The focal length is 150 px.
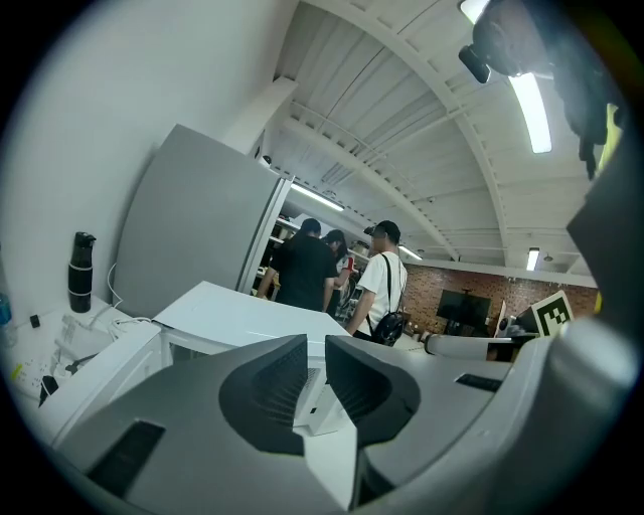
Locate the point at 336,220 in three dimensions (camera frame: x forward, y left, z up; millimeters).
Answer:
(3612, -317, 885)

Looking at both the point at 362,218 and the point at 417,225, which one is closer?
the point at 417,225

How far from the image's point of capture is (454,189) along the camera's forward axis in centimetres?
162.7

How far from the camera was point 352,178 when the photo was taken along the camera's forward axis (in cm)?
236.5

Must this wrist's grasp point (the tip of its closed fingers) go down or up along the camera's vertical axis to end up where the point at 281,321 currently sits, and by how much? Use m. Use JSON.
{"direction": "down", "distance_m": 0.096}

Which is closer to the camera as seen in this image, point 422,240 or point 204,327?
point 204,327

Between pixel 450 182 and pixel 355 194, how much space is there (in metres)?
1.656

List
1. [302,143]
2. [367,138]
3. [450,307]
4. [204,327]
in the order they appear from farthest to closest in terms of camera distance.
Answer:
[450,307] > [302,143] > [367,138] > [204,327]

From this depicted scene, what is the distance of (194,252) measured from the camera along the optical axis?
1.432ft

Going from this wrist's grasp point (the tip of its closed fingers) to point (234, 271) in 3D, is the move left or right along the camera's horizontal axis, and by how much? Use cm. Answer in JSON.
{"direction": "left", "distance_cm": 33.8}

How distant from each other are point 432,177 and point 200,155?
2395mm

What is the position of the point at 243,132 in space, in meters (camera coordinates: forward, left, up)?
(0.891, 0.617, 0.961)

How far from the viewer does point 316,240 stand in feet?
3.678

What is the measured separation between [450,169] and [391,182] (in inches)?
34.81

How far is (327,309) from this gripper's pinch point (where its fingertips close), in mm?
1347

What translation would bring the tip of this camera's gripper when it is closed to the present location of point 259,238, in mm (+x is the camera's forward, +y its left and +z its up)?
(437, 251, 123)

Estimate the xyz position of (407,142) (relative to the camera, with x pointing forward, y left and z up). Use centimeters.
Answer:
(135.1, -94.5, 130.4)

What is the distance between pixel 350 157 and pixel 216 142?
1.904m

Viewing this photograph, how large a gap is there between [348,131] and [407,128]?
0.688 metres

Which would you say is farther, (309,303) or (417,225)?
(417,225)

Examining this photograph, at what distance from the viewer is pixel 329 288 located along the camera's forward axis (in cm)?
113.6

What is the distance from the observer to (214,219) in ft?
1.513

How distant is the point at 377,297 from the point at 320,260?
468 millimetres

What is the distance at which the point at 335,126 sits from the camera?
150.9cm

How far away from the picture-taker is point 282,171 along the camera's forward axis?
2.882 metres

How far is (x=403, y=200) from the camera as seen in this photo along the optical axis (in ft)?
7.469

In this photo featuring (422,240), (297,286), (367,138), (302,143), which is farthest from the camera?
(422,240)
